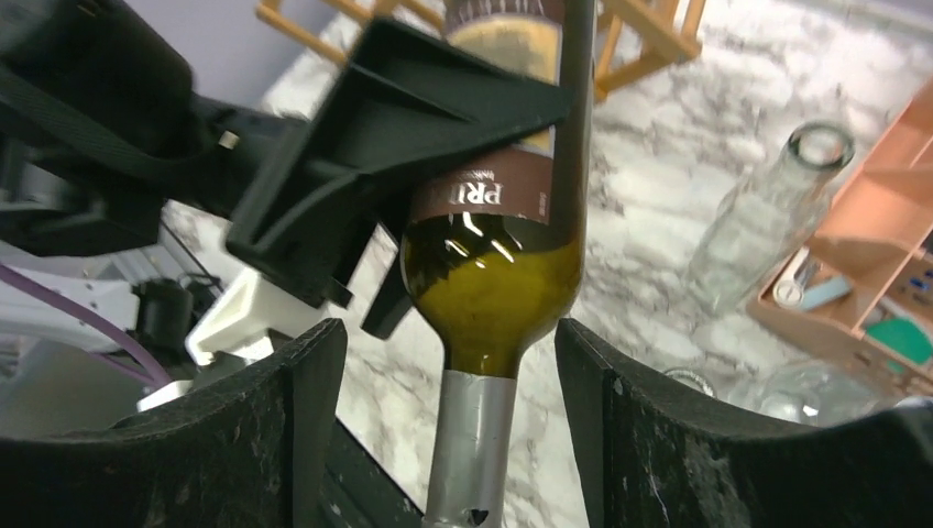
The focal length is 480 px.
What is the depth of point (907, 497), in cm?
3.4
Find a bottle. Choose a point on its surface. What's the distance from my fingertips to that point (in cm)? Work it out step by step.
Where the fingertips would meet: pixel (452, 327), depth ≈ 14.9 cm
Bottle: pixel (494, 237), depth ≈ 16.3 cm
Forward = object depth − fingertip depth = 16.3 − 14.9 = 1.4 cm
Right of the fingertips ≈ 1.4 cm
Down from the fingertips ≈ -2.9 cm
Straight-line distance = √(forward² + right² + down²) = √(1.4² + 1.4² + (-2.9)²) = 3.5 cm
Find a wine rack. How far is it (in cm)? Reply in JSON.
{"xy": [671, 46], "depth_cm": 38.2}
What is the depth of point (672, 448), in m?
0.064
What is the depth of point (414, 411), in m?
0.517
